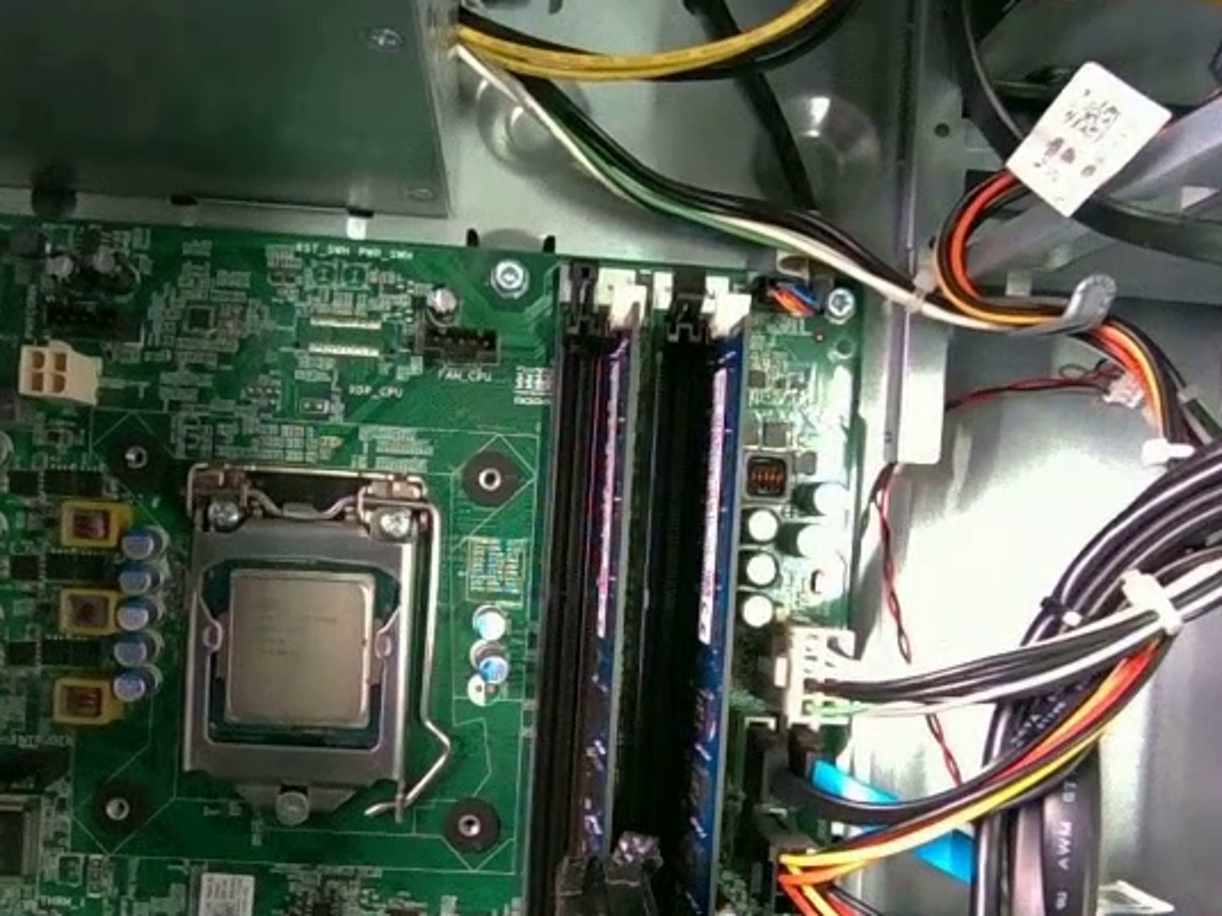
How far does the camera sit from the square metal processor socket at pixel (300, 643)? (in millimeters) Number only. 188
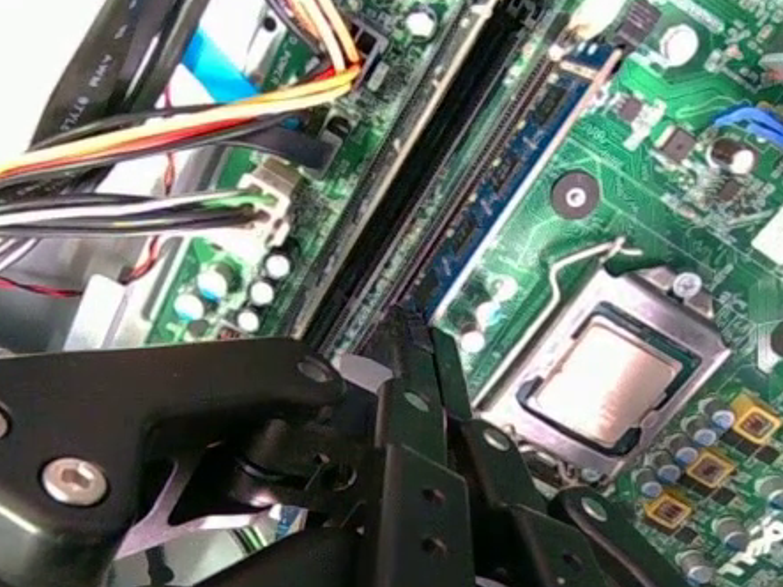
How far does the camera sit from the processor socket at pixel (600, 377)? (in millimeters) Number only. 194
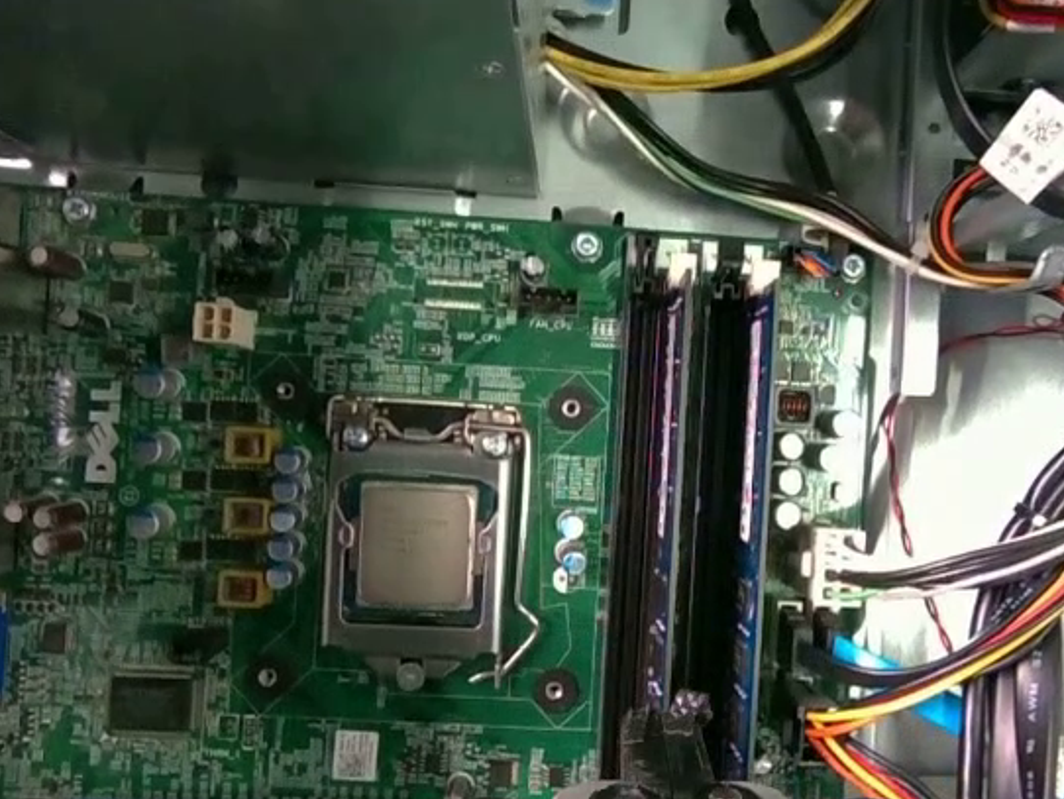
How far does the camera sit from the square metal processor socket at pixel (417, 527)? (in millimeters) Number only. 200
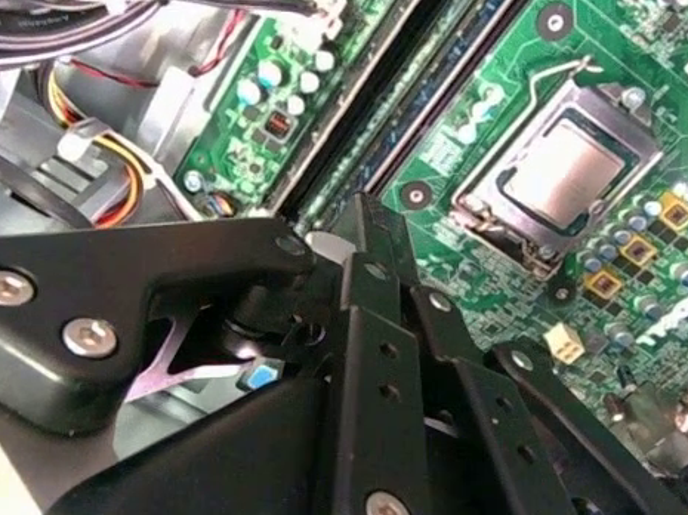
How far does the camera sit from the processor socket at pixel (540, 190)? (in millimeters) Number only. 214
